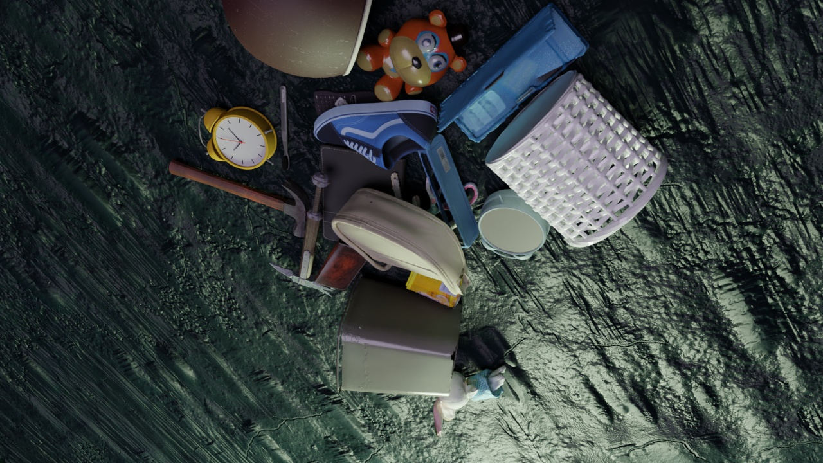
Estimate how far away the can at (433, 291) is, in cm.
114.6
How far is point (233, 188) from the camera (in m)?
1.167
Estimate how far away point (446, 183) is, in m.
0.996
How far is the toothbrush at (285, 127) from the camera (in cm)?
108.8
